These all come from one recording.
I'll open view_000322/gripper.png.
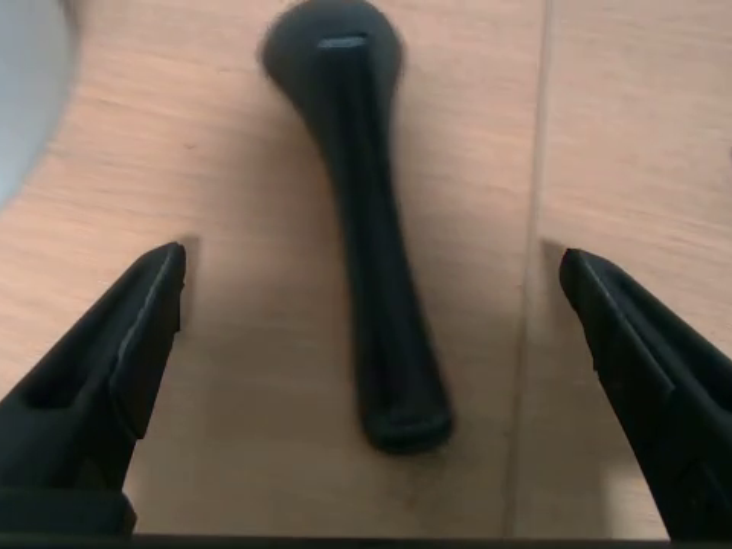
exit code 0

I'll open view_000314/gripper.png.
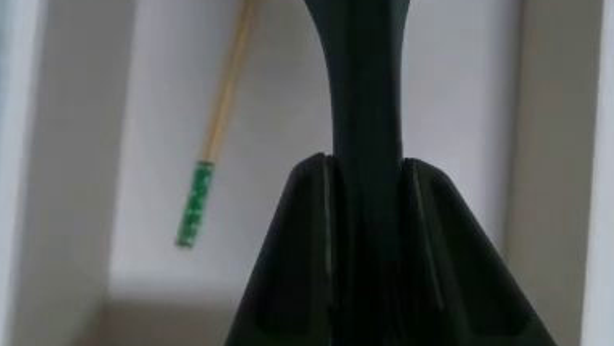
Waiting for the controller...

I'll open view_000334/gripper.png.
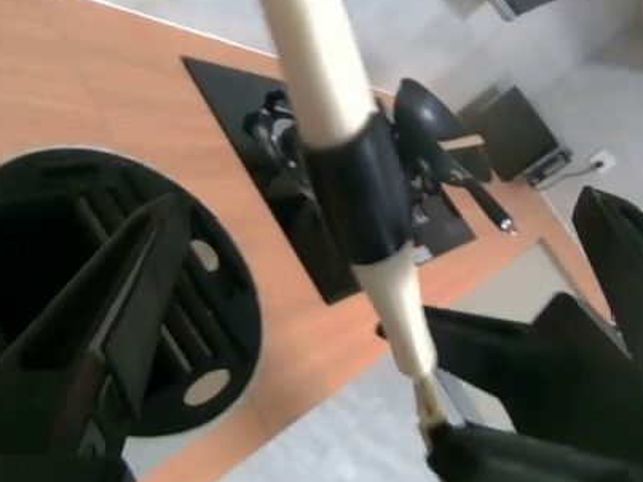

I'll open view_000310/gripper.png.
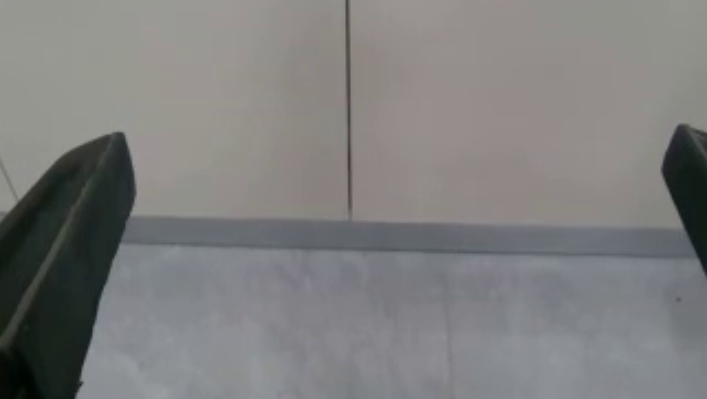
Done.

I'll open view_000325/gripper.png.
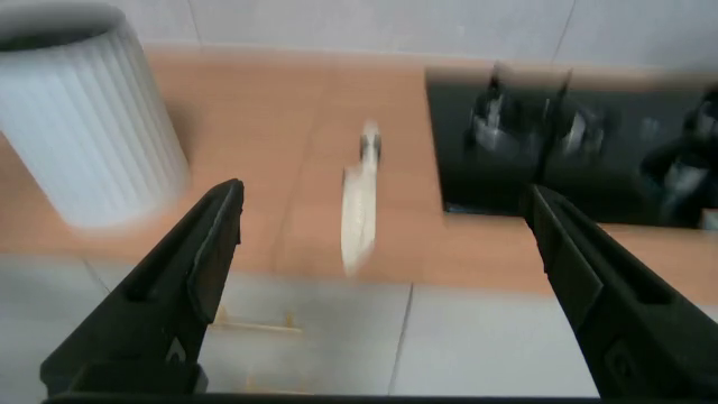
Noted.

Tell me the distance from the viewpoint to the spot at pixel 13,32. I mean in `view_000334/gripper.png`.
Roughly 568 millimetres.

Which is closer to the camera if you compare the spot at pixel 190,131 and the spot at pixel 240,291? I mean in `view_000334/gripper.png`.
It looks like the spot at pixel 240,291 is nearer.

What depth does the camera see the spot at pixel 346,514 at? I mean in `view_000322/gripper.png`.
It's 129 millimetres away.

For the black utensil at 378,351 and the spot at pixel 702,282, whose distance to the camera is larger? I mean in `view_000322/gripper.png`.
The spot at pixel 702,282 is deeper.

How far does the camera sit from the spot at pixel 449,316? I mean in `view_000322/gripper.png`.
It's roughly 147 millimetres from the lens.

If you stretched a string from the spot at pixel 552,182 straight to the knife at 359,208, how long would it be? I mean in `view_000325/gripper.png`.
approx 287 millimetres

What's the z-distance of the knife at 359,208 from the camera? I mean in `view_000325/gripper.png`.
Estimated at 454 millimetres.

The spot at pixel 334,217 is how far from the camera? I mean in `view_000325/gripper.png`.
Maybe 457 millimetres.

